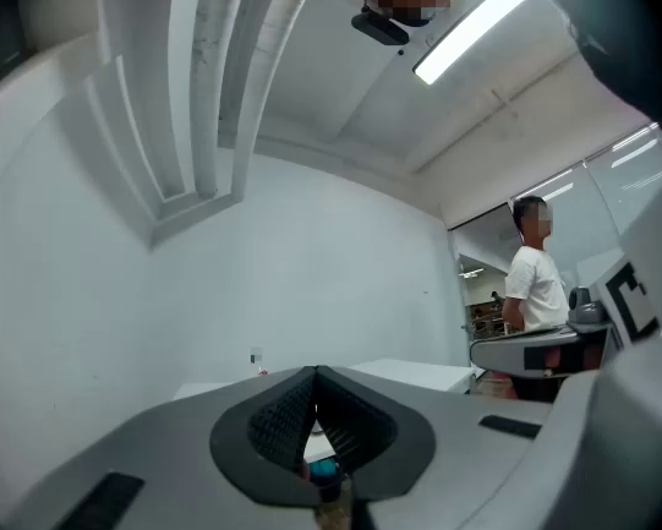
From the lens, the point at (355, 190) is about 173 cm away.
In this image, the depth of the point at (218, 236) is roughly 101 cm.
Seen from the camera, the point at (304, 229) lies at a depth of 132 cm.
Relative to the camera, the point at (406, 349) sits at a depth of 145 cm.
